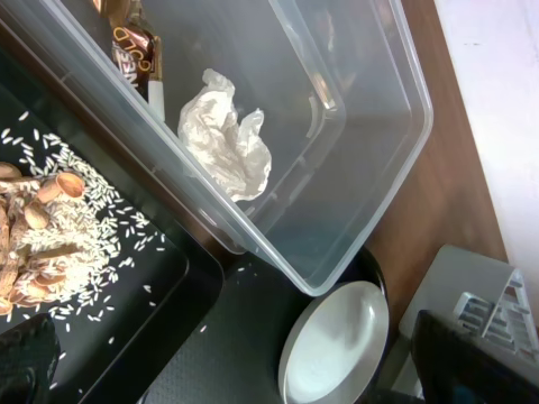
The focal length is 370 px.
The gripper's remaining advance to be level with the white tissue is 17 centimetres.
